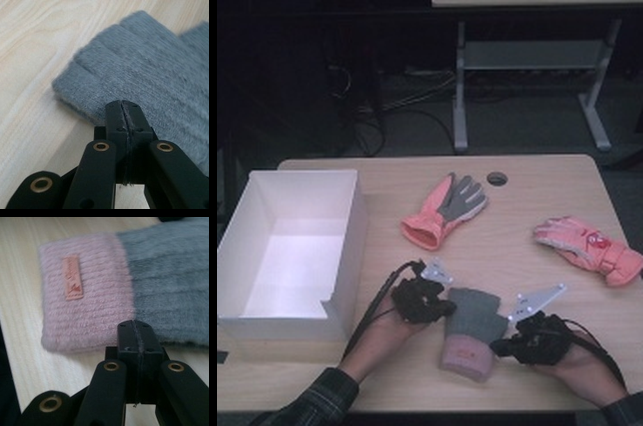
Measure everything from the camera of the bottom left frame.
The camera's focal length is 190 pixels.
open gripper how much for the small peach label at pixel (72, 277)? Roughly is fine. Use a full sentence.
The breadth of the small peach label at pixel (72, 277) is about 1 cm.
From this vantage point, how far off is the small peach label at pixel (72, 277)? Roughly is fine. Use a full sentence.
Along the camera's viewing axis, the small peach label at pixel (72, 277) is 12 cm out.
